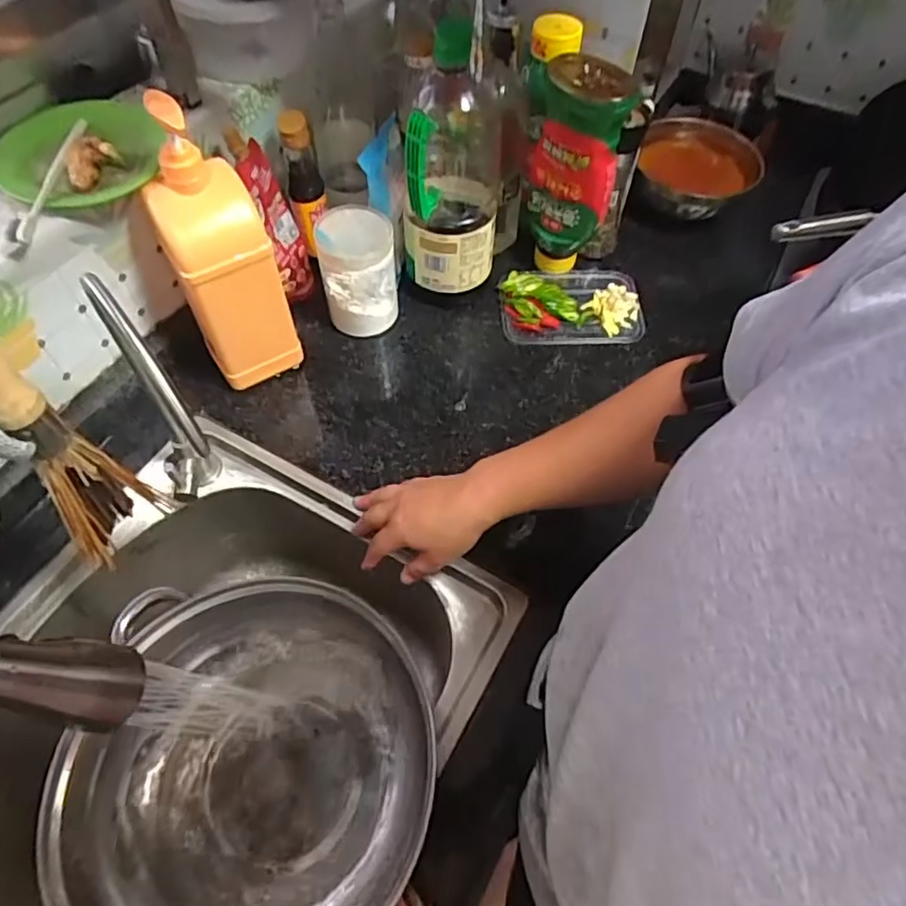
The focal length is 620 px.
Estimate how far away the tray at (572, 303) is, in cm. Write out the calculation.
Edge pixels: (500, 307), (641, 307)
Actual size ≈ 17.3 cm
Size in the image = 641 - 500 = 141 px
Depth = focal length × actual size / size in the image = 620 × 17.3 / 141 = 76.1 cm
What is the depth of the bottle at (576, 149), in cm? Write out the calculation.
Edge pixels: (596, 57), (558, 272)
Actual size ≈ 24.8 cm
Size in the image = √((596 - 558)² + (272 - 57)²) = 218 px
Depth = focal length × actual size / size in the image = 620 × 24.8 / 218 = 70.5 cm
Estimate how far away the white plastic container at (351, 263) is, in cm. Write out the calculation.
Edge pixels: (352, 205), (362, 338)
Actual size ≈ 15.2 cm
Size in the image = √((362 - 352)² + (338 - 205)²) = 133 px
Depth = focal length × actual size / size in the image = 620 × 15.2 / 133 = 70.9 cm
